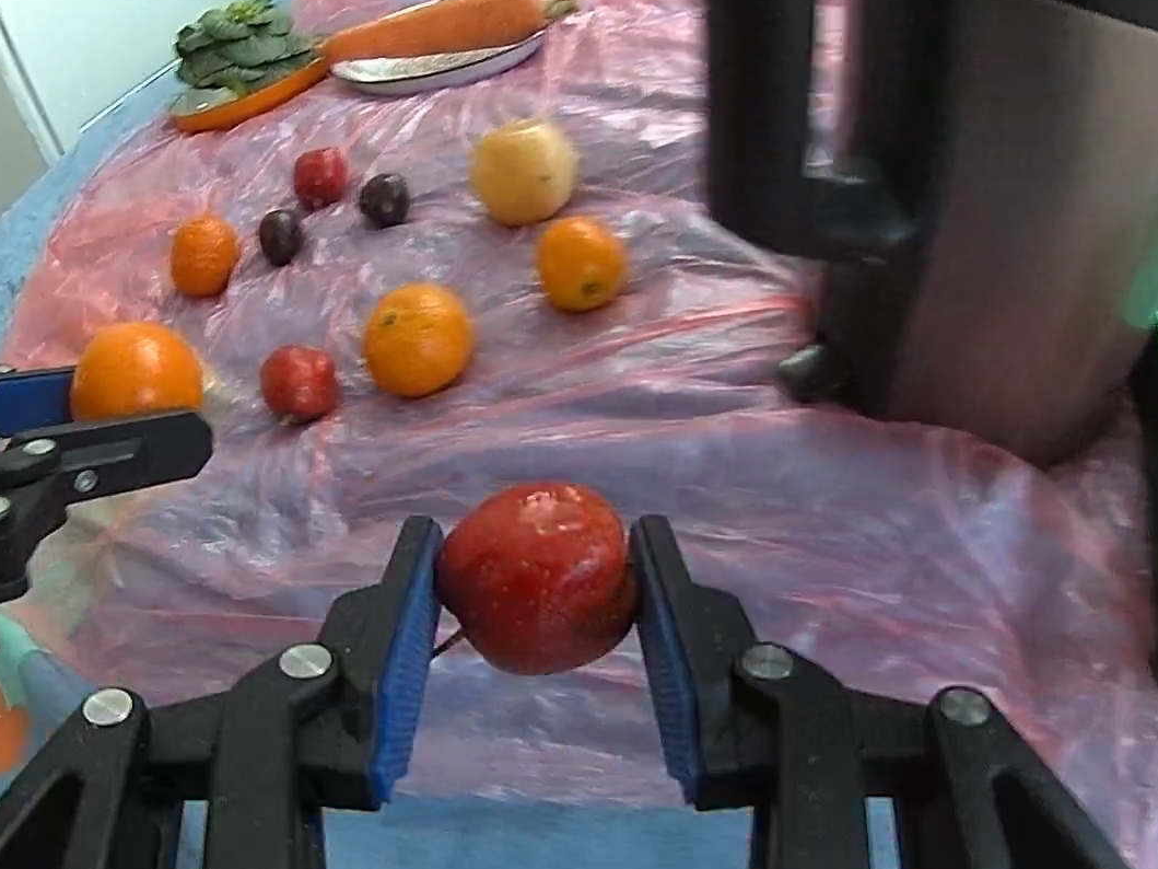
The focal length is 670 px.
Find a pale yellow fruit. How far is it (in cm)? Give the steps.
Pixel: (526, 165)
Opposite edges: (480, 200), (569, 141)
Span in the image = √((569 - 480)² + (200 - 141)²) = 107 px
Real span ≈ 5.0 cm
Distance = focal length × real span / span in the image = 670 × 5.0 / 107 = 31.3 cm
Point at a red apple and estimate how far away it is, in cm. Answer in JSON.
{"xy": [319, 175], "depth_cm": 36.5}
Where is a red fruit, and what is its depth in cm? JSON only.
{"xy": [538, 584], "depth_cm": 10.1}
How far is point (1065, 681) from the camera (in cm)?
12.8
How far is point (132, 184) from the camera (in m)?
0.45
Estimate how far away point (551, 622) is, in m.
0.10
